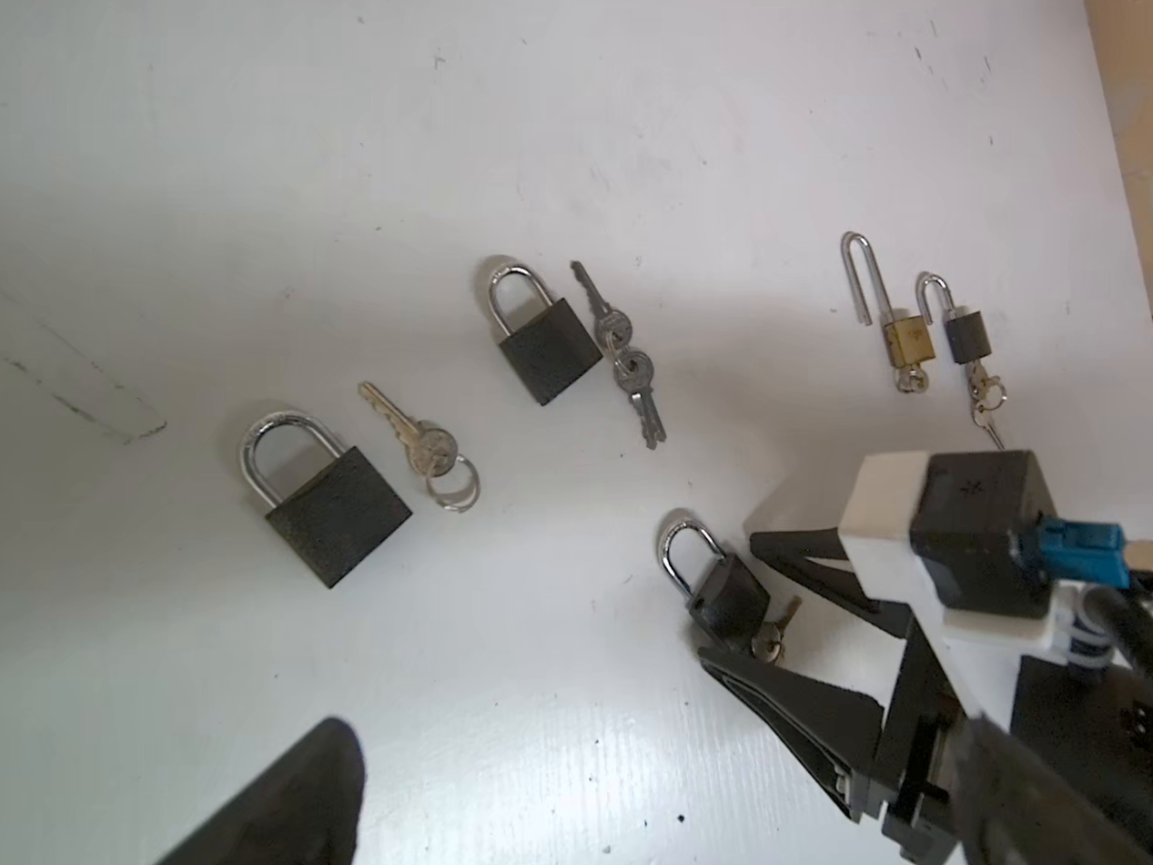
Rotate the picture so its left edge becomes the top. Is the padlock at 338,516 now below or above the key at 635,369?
above
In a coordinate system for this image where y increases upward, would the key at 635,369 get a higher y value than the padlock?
yes
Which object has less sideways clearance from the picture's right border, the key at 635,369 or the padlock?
the key
